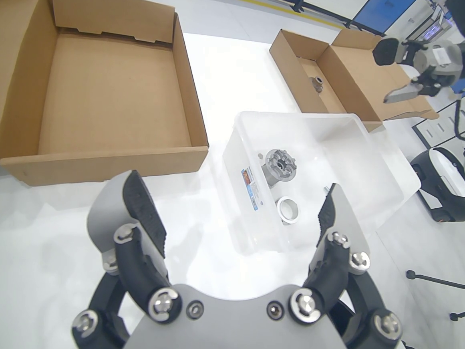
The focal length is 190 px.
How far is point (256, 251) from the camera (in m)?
0.291
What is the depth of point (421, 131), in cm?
198.3
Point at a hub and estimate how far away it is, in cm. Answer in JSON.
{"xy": [280, 166], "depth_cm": 30.8}
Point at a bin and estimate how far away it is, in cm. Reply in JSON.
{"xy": [294, 117], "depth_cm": 31.5}
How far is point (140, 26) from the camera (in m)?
0.347
